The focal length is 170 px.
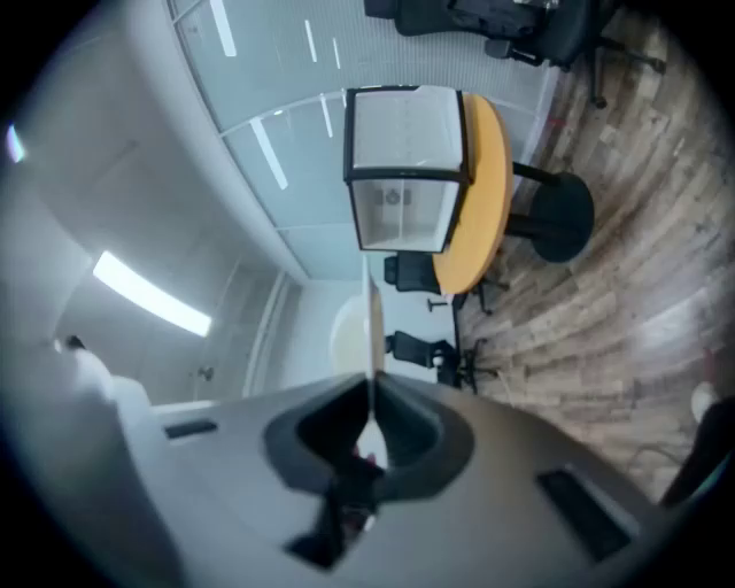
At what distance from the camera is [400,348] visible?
1768 millimetres

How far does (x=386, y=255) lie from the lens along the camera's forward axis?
6.449 feet

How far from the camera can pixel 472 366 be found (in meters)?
1.56

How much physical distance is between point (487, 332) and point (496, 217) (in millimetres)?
1513

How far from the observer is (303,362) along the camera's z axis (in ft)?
7.25

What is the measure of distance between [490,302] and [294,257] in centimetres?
235.5

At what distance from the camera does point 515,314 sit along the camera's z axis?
3.666 feet

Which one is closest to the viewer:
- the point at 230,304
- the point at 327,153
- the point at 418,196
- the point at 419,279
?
the point at 418,196

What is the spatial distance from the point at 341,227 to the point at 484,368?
6.627 ft

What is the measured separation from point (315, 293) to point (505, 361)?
2.59 m

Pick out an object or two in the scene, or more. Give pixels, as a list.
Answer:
- plate [370,327]

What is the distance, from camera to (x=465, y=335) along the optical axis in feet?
6.53

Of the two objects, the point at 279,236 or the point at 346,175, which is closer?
the point at 346,175

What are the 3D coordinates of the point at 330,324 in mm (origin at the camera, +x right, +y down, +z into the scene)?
(-579, 495, 2424)

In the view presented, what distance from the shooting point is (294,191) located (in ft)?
4.28

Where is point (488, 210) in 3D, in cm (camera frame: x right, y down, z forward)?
(35.0, -23.5, 42.6)

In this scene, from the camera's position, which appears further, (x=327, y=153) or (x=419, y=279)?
(x=419, y=279)

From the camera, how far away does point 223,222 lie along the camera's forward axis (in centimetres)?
161.3
